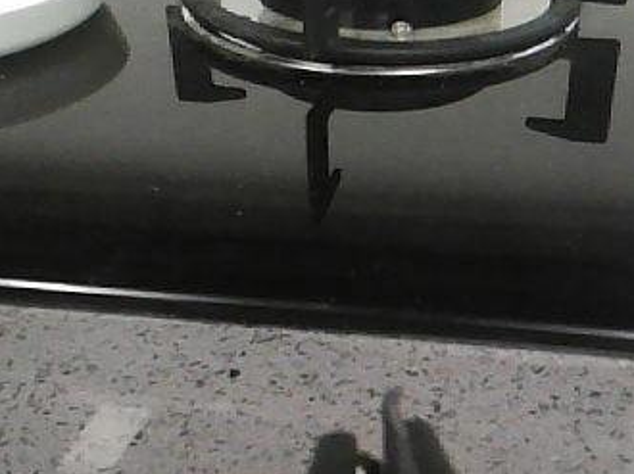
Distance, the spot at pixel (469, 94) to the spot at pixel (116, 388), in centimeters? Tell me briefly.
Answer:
It comes to 18.7 cm.
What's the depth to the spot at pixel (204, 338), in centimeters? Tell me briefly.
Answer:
I'd say 23.1 cm.
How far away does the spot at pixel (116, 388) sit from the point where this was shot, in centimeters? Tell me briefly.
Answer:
The depth is 21.5 cm.
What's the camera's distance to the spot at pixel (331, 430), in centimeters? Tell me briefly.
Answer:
Roughly 20.3 cm.
